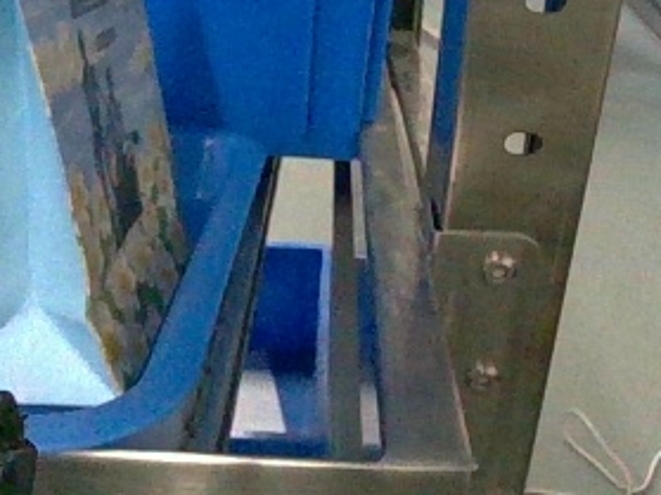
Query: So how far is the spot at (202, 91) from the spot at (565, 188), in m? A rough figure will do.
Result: 0.20 m
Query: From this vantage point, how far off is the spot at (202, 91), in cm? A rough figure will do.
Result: 45 cm
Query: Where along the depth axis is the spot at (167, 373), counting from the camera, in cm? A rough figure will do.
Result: 24 cm
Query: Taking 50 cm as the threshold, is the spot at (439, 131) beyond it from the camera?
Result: Nope
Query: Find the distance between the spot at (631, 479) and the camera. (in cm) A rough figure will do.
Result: 142 cm
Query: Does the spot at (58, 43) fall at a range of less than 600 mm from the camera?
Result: Yep
